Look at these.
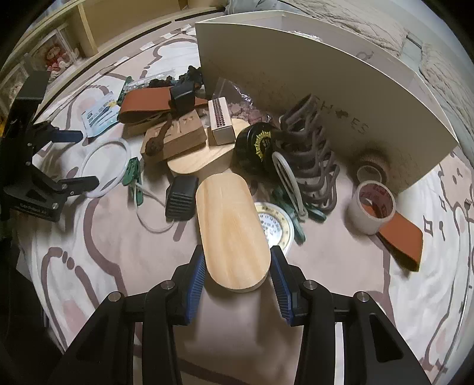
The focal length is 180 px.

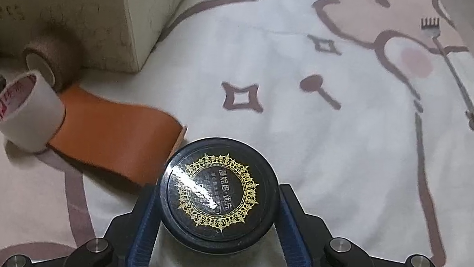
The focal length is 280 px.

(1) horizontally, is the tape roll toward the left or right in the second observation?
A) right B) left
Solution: B
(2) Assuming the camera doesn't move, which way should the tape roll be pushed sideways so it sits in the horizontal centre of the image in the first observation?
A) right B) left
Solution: B
